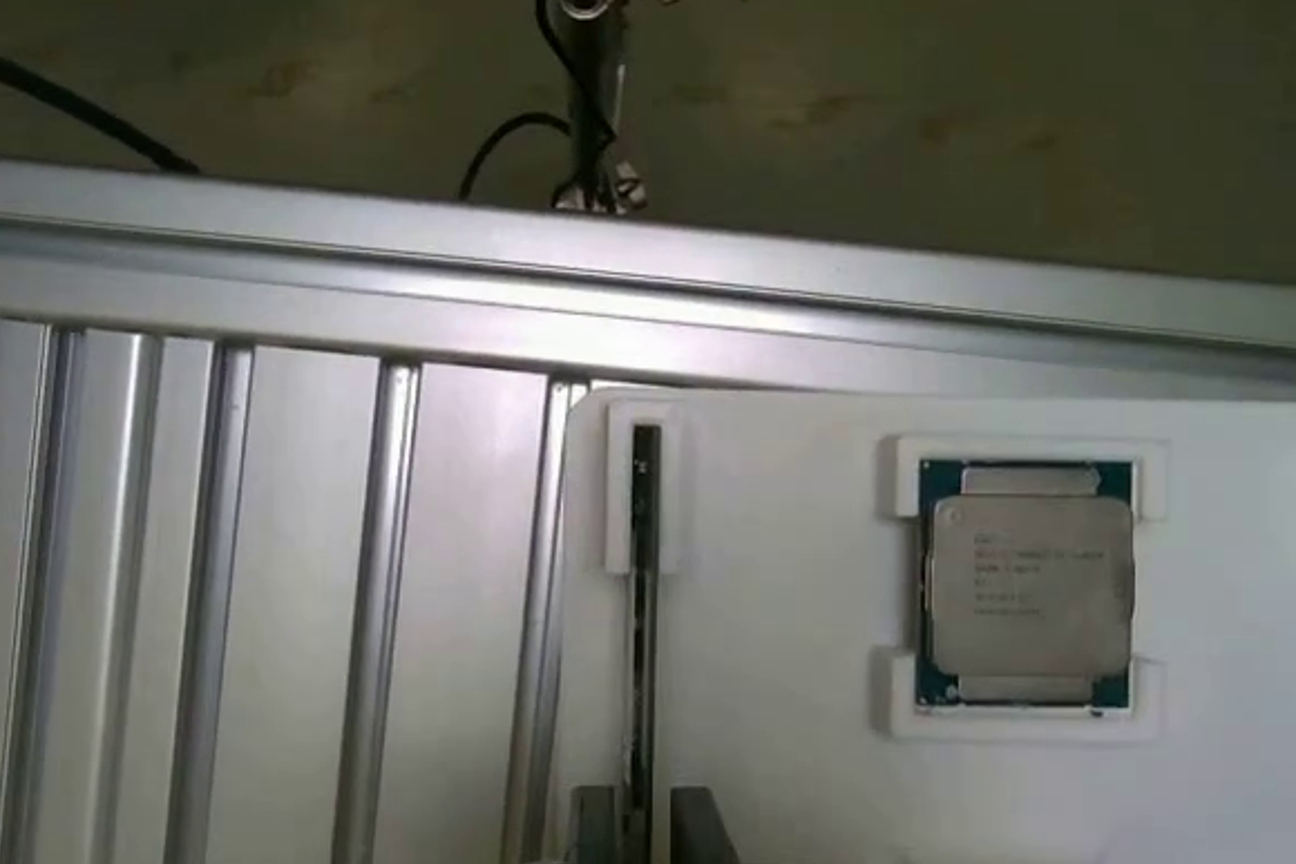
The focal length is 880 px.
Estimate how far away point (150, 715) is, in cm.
20.4
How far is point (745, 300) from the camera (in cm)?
20.5
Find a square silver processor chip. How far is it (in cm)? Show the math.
Position in the image: (1031, 574)
Endpoints: (928, 588), (1131, 588)
Size in the image = 1131 - 928 = 203 px
Actual size ≈ 4.1 cm
Distance = focal length * actual size / size in the image = 880 * 4.1 / 203 = 17.8 cm
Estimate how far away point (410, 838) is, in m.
0.204
